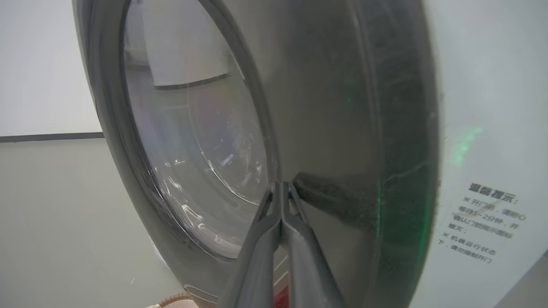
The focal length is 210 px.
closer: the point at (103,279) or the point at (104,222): The point at (103,279).
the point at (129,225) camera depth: 73.0 cm.
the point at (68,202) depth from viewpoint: 78.6 cm.
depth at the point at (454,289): 12.4 cm.
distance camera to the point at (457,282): 12.1 cm.
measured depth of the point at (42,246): 61.7 cm.
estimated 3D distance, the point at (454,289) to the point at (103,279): 76.1 cm.
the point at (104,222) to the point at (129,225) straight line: 9.2 cm.
